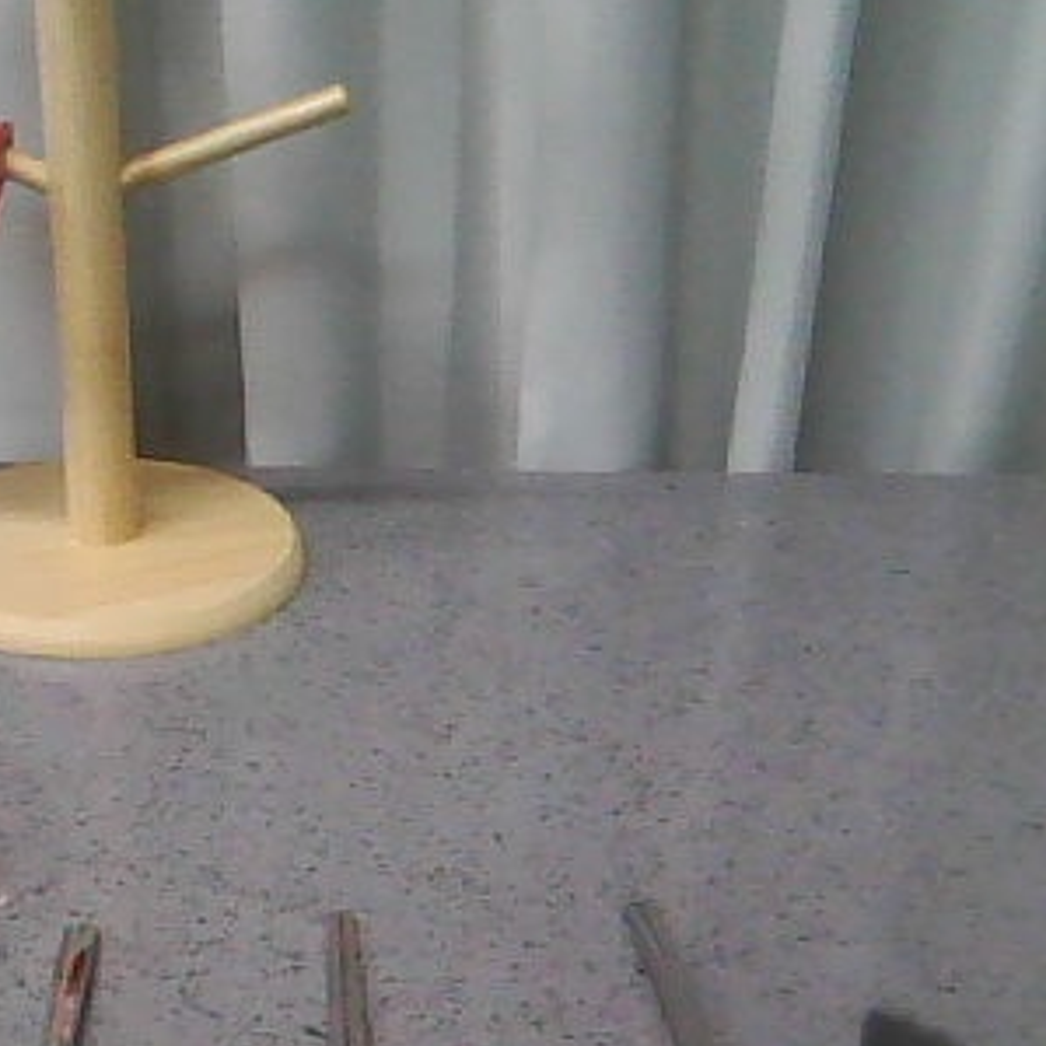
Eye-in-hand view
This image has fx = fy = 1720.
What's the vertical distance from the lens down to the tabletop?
278mm
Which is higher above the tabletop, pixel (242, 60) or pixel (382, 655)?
pixel (242, 60)
